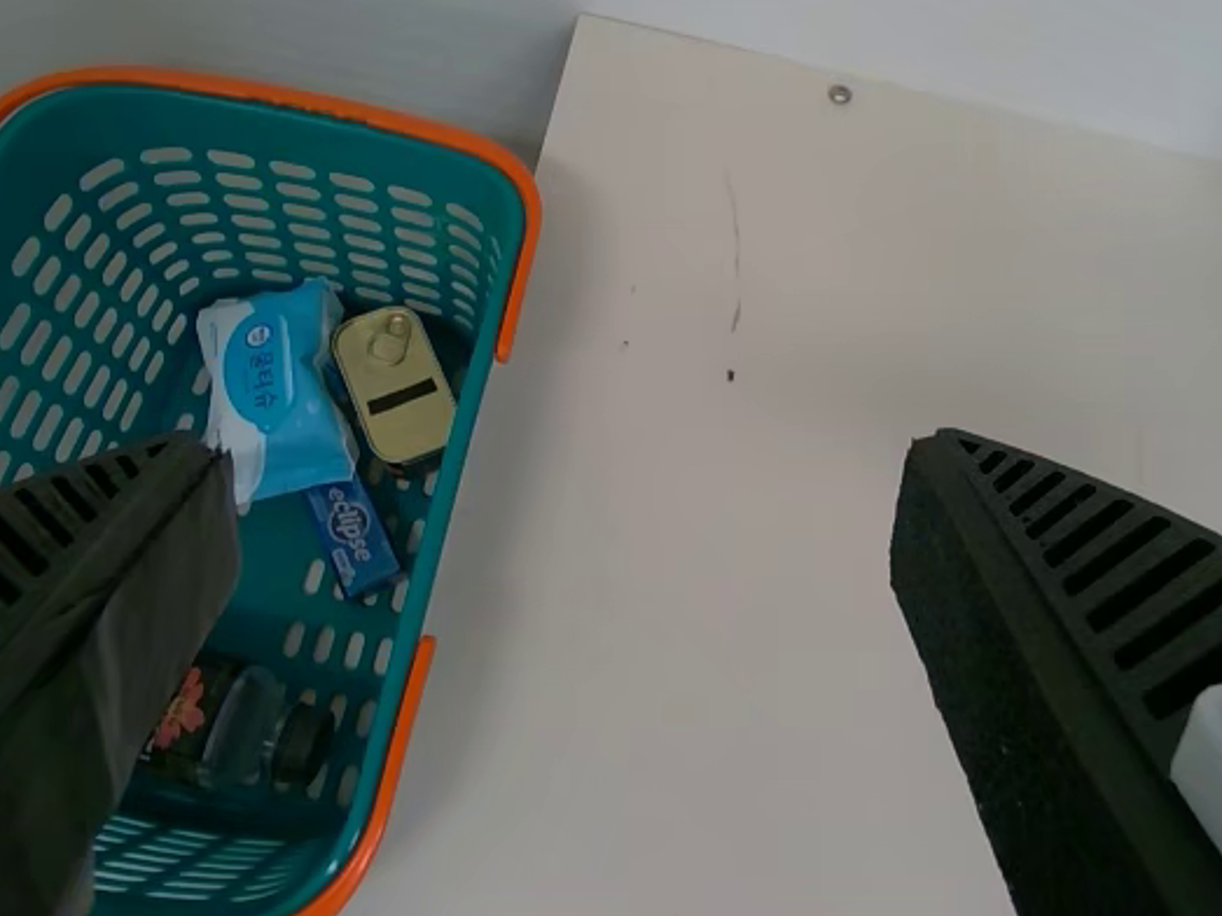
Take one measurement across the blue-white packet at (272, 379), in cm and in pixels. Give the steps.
True size ≈ 12.6 cm
Endpoints: (263, 293), (285, 490)
Apparent size = sqrt((285 - 263)^2 + (490 - 293)^2) = 198 px
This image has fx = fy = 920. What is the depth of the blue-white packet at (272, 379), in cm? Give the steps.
Depth = focal length * true size / apparent size = 920 * 12.6 / 198 = 58.5 cm
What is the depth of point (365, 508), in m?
0.55
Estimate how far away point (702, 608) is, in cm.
43.6
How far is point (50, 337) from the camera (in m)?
0.48
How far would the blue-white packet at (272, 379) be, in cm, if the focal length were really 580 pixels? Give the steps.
Depth = focal length * true size / apparent size = 580 * 12.6 / 198 = 36.9 cm
